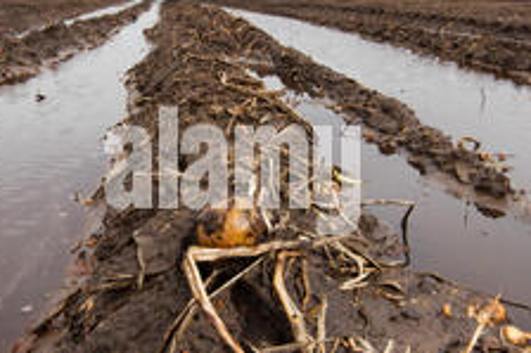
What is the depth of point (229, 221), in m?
2.695
